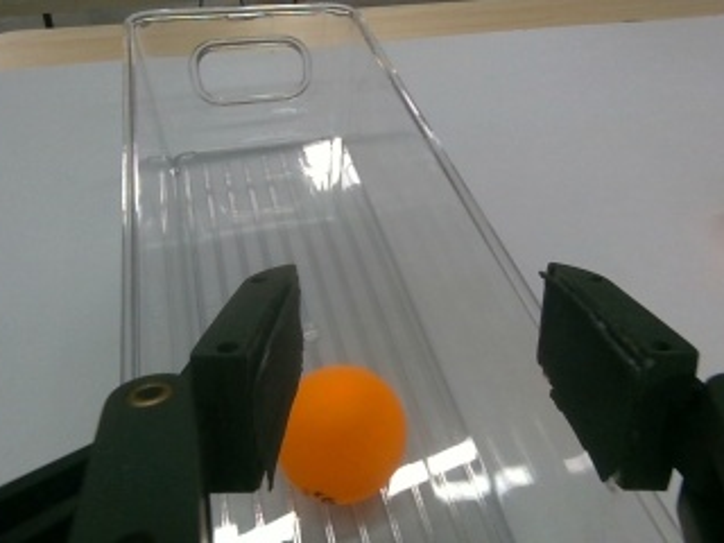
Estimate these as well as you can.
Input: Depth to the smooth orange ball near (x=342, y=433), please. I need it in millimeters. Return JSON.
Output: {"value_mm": 148}
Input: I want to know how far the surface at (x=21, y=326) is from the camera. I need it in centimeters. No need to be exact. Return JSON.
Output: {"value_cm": 20}
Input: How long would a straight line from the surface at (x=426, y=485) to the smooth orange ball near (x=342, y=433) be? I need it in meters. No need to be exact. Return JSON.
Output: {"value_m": 0.04}
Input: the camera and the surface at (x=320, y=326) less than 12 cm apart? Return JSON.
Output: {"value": false}
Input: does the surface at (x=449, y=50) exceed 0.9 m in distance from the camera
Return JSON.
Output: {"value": false}
